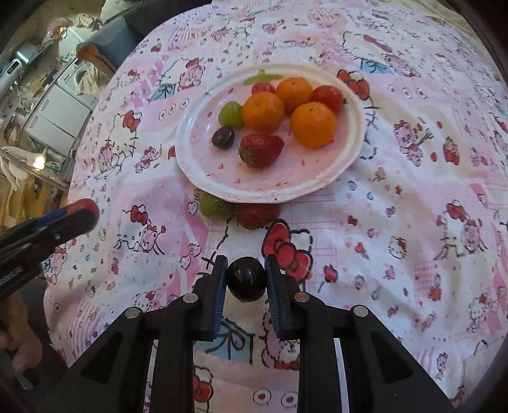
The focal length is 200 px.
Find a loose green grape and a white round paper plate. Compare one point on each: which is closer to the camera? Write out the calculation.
Loose green grape: at (213, 206), depth ≈ 16.2 cm
White round paper plate: at (321, 186), depth ≈ 13.6 cm
Comparison: 13.6 < 16.2
Answer: white round paper plate
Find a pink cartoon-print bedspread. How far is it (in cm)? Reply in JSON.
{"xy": [397, 197], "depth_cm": 12.5}
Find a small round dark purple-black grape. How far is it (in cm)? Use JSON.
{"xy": [245, 283], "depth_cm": 10.1}
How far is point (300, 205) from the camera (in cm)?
16.1
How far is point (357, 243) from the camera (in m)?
0.13
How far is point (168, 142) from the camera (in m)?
0.23
